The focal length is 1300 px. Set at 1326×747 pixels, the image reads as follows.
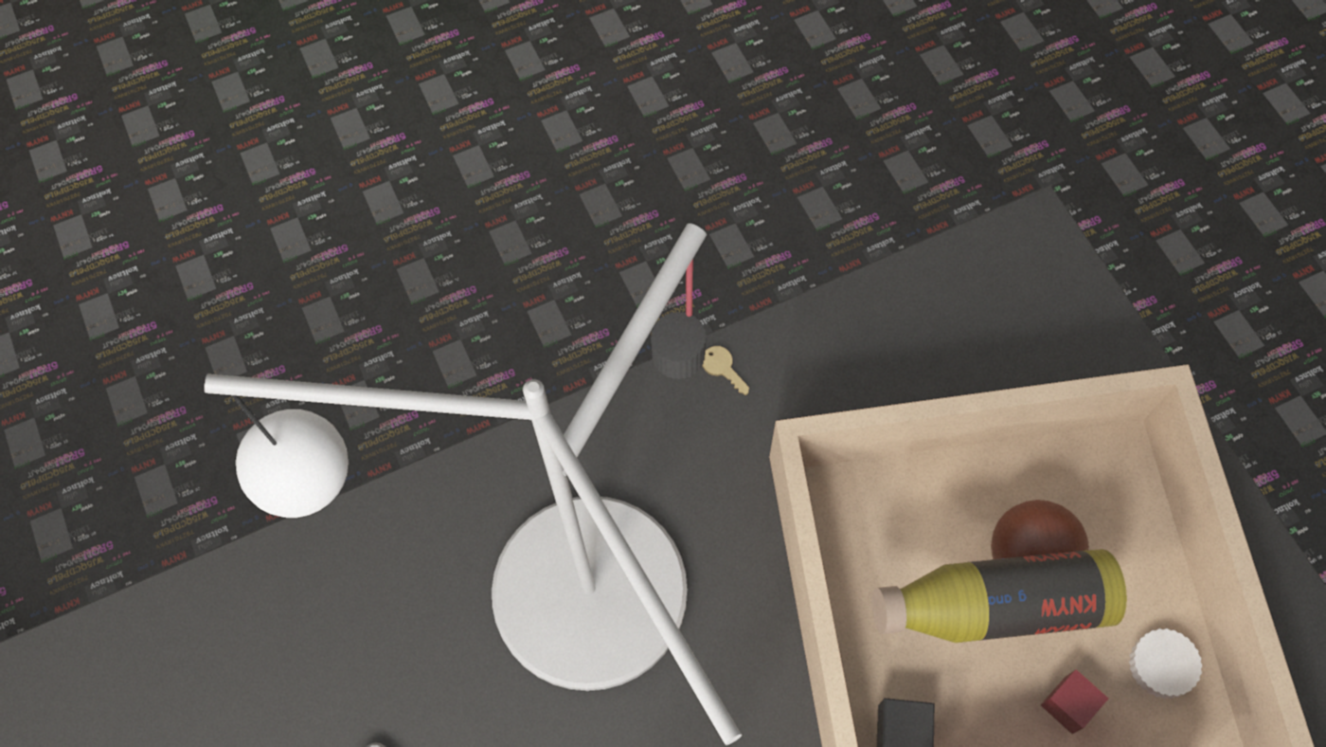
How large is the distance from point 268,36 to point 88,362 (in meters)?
0.634

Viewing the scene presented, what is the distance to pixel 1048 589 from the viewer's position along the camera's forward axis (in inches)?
32.97

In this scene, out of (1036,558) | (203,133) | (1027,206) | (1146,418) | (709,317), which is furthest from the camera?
(203,133)

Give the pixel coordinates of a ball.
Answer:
(293, 464)

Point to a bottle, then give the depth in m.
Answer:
[1007, 597], 0.832 m

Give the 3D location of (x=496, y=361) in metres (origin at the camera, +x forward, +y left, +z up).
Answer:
(1.953, 0.250, 0.018)

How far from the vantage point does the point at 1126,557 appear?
3.118 feet

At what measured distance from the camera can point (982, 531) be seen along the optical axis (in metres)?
0.960

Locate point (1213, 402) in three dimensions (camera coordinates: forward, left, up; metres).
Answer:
(1.909, -0.810, -0.042)

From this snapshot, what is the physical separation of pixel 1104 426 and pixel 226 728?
682mm

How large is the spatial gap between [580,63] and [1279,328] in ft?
3.859

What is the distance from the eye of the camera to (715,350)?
40.20 inches

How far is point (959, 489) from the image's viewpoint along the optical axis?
973 millimetres

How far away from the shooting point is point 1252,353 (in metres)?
1.939

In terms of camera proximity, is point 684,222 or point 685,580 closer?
point 685,580

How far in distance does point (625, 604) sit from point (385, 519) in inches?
7.68

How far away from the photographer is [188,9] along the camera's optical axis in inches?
87.56

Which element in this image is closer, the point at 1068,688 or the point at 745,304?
the point at 1068,688

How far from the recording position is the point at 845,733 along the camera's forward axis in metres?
0.834
